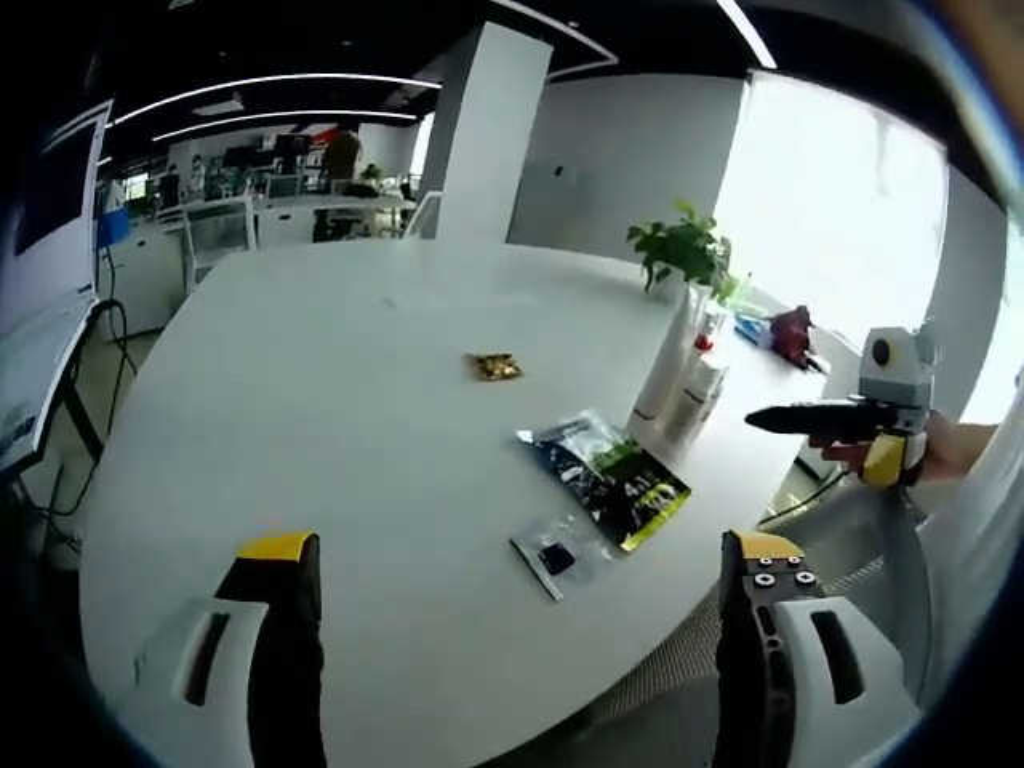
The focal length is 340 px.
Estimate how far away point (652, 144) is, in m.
2.231
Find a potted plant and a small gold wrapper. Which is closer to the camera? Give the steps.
Potted plant: pixel (688, 248), depth ~ 89.3 cm
Small gold wrapper: pixel (488, 367), depth ~ 44.5 cm
Comparison: 44.5 < 89.3
Answer: small gold wrapper
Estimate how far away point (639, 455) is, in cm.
34.8
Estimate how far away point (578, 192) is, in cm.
294.6
